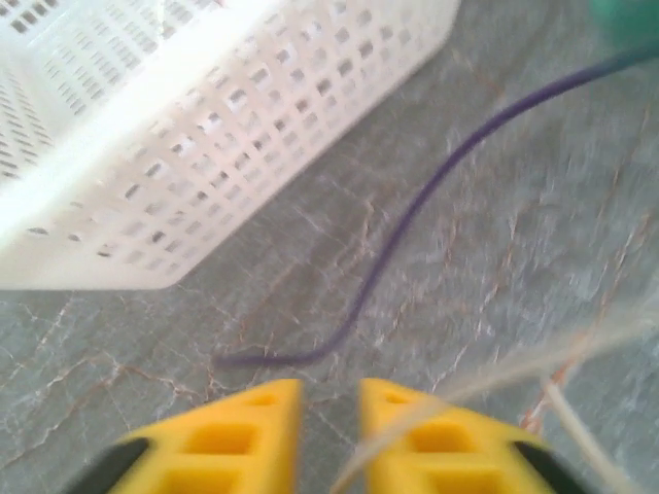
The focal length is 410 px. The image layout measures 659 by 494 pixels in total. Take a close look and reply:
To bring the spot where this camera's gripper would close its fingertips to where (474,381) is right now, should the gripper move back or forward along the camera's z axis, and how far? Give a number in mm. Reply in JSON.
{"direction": "forward", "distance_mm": 47}

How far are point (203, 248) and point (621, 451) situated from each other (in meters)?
0.17

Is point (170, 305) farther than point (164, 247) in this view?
Yes

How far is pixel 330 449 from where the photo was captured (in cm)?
14.7

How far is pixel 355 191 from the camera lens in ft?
0.61

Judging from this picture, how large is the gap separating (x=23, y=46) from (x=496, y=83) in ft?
1.13

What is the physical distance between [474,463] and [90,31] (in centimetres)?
37.3

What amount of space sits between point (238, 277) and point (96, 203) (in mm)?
87

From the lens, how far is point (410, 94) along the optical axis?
0.20 metres

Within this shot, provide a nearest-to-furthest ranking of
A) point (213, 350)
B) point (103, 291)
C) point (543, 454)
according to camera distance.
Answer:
point (543, 454) < point (213, 350) < point (103, 291)

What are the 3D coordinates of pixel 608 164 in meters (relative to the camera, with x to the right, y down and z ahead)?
(0.110, -0.032, 0.155)

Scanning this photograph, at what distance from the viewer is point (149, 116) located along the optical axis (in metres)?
0.09

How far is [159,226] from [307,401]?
8.5 centimetres

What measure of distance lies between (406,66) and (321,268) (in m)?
0.10

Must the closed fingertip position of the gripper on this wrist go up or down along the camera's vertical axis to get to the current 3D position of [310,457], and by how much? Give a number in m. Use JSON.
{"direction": "down", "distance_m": 0.042}

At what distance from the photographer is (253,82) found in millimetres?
114

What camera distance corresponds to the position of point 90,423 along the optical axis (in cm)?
18.1

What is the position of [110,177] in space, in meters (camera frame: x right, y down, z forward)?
(-0.054, -0.018, 0.102)

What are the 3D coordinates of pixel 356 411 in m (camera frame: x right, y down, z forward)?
(0.012, 0.060, 0.149)

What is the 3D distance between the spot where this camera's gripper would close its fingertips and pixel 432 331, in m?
0.07

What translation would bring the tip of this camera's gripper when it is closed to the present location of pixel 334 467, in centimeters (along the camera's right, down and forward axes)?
(0.2, 4.4, 5.0)

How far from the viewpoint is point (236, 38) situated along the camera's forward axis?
0.284 feet

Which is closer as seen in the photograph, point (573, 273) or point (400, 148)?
point (573, 273)

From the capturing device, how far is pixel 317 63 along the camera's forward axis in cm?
13.2

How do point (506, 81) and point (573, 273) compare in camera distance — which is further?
point (506, 81)

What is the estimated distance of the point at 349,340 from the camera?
0.524 ft

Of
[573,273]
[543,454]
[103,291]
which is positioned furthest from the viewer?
[103,291]
